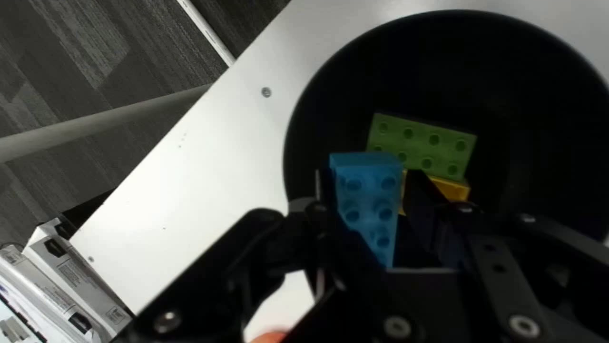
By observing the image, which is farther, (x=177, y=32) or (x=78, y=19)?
(x=78, y=19)

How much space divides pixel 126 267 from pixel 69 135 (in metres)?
0.34

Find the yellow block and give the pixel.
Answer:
[452,190]

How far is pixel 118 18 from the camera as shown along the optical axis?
1.23 metres

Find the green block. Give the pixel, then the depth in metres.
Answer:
[423, 145], 0.223 metres

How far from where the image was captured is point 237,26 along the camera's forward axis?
1104mm

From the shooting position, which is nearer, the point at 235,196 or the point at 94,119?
the point at 235,196

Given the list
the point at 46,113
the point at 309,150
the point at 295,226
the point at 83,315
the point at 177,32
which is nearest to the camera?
the point at 295,226

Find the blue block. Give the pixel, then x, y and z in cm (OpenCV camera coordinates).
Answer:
(368, 190), at (2.9, 0.8, 16.3)

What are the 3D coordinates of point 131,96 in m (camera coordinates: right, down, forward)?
(-0.662, -0.289, 1.324)

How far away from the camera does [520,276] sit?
8.5 centimetres

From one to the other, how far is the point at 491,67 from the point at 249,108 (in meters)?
0.17

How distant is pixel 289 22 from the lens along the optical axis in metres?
0.25

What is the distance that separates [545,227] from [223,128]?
0.24 meters

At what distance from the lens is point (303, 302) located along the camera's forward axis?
0.33m

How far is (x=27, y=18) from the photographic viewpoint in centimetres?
135.1

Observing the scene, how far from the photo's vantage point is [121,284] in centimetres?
39.9

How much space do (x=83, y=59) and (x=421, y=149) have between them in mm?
1510

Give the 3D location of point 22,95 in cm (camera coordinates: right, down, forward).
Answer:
(-121.9, -33.2, 150.3)

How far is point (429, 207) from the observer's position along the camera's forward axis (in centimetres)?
13.7
